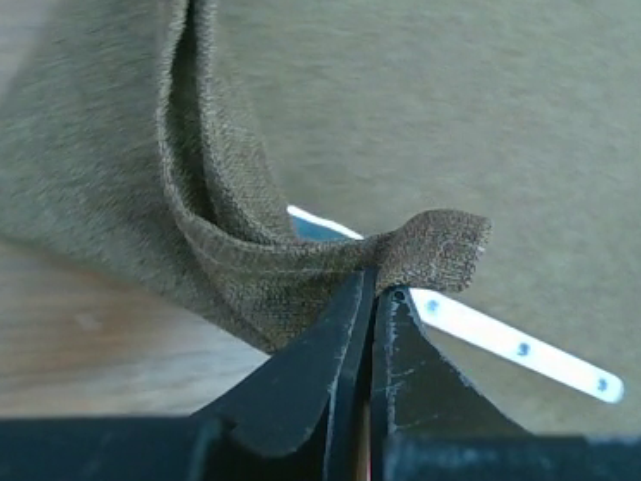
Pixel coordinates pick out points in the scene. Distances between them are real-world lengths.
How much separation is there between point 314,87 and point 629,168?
0.150 meters

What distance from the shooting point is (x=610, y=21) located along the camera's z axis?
0.269 meters

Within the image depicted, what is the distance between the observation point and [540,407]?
272 millimetres

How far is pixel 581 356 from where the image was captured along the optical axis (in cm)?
27.8

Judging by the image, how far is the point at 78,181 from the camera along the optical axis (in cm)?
20.0

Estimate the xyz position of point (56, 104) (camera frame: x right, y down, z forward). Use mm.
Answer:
(-74, -39, 198)

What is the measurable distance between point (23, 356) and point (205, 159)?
0.074m

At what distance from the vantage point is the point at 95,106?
200mm

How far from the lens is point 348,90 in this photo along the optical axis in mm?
229

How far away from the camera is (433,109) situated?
241mm

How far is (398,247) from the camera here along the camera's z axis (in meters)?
0.142

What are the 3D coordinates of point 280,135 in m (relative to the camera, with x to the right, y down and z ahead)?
(-0.013, -0.035, 0.222)

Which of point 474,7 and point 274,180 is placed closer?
point 274,180

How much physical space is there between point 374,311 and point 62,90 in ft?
0.410

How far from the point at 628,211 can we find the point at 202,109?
18.9 cm

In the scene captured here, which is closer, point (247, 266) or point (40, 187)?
point (247, 266)

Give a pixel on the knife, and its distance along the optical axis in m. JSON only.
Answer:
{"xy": [528, 354], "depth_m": 0.266}

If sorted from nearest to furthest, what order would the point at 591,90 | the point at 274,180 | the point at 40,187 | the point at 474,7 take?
the point at 40,187 → the point at 274,180 → the point at 474,7 → the point at 591,90
